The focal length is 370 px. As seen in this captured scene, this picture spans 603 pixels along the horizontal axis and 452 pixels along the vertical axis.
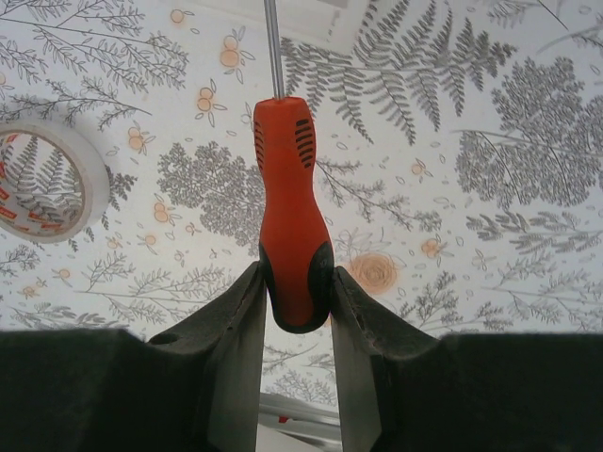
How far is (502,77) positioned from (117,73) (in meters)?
0.270

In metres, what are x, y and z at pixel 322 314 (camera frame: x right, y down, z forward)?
(0.007, 0.033, 0.135)

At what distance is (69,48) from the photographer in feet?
0.848

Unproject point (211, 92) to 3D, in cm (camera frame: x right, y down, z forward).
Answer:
(-6.6, -9.4, 26.5)

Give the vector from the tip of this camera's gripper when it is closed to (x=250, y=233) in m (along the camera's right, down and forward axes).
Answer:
(-0.041, -0.012, 0.152)

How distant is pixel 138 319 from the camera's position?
0.336 meters

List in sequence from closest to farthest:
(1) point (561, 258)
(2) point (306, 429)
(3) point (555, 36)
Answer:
1. (3) point (555, 36)
2. (1) point (561, 258)
3. (2) point (306, 429)

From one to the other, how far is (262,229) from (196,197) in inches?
7.30

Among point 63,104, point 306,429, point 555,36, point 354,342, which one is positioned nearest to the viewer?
point 354,342

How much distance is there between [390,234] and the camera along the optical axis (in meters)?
0.296

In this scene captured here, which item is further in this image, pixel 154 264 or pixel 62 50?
pixel 154 264

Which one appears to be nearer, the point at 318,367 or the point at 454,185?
the point at 454,185

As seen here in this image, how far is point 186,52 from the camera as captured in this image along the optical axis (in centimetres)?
25.6

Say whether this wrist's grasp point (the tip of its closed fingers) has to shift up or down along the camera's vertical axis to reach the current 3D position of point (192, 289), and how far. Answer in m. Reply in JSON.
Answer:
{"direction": "down", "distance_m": 0.038}

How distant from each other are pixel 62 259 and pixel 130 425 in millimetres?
340

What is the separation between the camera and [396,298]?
0.316 meters

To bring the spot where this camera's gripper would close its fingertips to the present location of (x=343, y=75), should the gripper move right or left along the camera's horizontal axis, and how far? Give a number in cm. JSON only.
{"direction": "right", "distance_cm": 3.0}

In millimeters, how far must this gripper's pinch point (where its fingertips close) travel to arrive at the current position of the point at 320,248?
29

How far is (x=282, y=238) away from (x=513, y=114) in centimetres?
22.6

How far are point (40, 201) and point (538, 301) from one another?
1.387 feet

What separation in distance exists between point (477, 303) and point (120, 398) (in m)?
0.328

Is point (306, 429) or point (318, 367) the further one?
point (306, 429)

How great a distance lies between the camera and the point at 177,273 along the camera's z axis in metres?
0.318

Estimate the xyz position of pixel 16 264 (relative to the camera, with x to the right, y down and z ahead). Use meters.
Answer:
(-0.252, 0.035, 0.322)

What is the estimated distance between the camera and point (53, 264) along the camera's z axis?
321 mm

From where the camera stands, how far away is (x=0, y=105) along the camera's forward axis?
275 millimetres

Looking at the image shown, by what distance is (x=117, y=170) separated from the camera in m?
0.288
